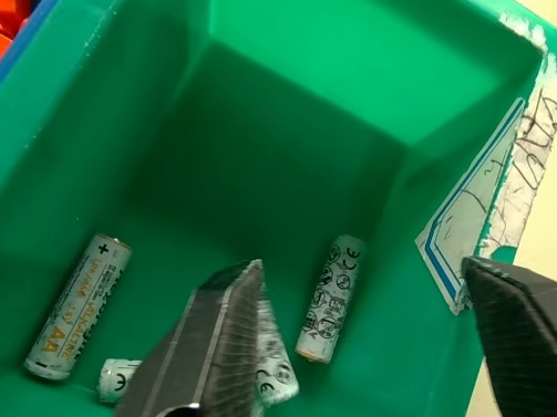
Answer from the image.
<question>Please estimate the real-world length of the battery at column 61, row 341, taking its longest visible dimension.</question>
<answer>5.2 cm</answer>
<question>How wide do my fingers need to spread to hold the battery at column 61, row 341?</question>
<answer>1.4 cm</answer>
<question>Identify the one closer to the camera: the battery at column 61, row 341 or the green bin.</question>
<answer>the battery</answer>
